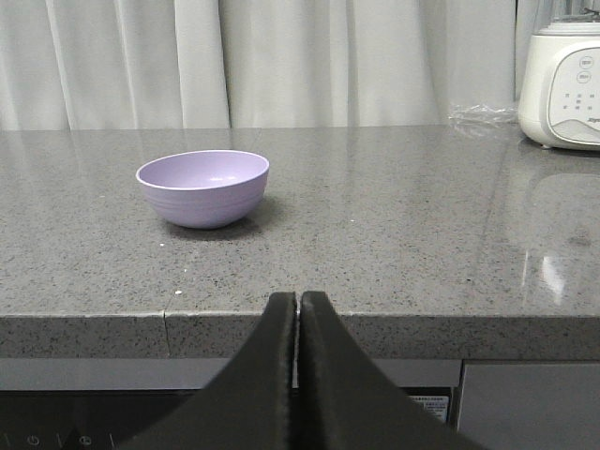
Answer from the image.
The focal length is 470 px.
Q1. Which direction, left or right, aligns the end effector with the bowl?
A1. left

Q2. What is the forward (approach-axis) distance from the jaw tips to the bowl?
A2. roughly 29.6 cm

